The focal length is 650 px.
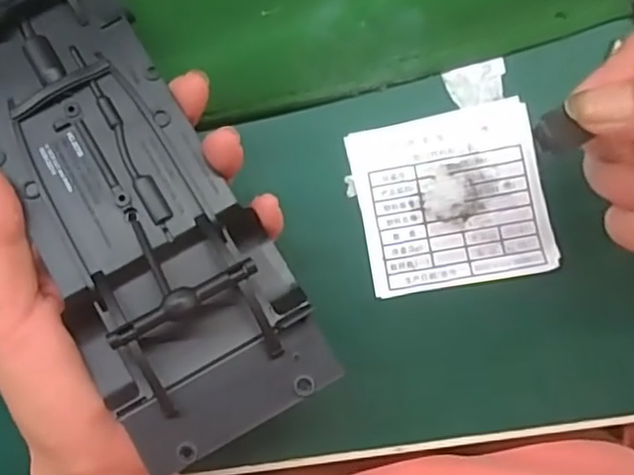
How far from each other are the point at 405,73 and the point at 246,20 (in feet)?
0.223

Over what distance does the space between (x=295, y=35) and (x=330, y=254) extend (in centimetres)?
8.9

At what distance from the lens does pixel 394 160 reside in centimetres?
27.7

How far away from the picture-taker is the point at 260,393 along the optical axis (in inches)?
8.49

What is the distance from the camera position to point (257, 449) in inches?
10.20

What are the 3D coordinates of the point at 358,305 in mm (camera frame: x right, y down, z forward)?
(15, 28, 273)

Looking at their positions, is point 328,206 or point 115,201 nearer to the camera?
point 115,201

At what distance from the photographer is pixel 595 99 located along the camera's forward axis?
210mm

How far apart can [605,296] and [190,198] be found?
17.2 cm

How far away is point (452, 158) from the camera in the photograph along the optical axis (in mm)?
281

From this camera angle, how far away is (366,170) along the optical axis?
27.5 centimetres

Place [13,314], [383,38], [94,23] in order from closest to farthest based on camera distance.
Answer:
[13,314] < [94,23] < [383,38]

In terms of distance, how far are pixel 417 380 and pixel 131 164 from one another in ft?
0.472

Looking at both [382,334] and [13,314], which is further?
[382,334]

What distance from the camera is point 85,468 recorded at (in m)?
0.214

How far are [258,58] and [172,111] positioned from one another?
0.051 metres

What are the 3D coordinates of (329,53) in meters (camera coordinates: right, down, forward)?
(0.003, -0.073, 0.264)

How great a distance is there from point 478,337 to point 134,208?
15.0 centimetres

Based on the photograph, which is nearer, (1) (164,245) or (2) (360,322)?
(1) (164,245)

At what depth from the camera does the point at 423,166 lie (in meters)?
0.278

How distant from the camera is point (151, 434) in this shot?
0.204m

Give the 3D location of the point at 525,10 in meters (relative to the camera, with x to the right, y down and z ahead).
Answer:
(0.078, -0.089, 0.279)

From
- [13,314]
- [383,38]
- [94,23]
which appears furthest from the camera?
[383,38]
